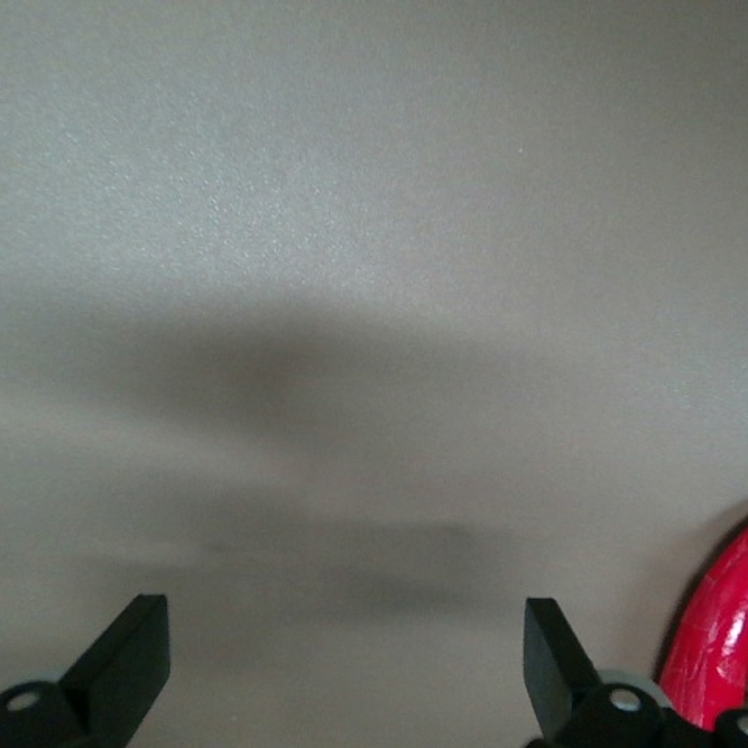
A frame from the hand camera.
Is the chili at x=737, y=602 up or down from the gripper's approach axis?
Down
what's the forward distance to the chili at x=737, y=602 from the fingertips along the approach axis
Approximately 5.2 cm
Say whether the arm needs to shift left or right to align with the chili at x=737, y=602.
Right
